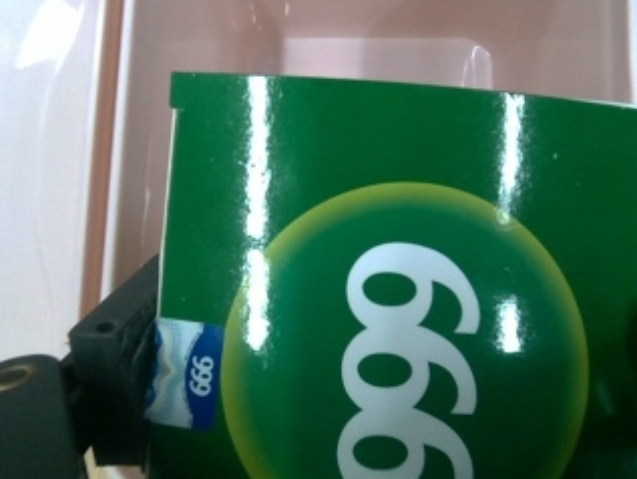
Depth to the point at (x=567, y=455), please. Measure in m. 0.068 meters
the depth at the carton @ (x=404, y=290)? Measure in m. 0.070 meters
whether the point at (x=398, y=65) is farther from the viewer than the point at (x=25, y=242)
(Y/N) Y
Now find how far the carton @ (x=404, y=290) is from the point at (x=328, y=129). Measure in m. 0.029 meters
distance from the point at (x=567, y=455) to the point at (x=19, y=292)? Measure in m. 0.184 meters
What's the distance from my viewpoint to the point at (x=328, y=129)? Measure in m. 0.071 meters
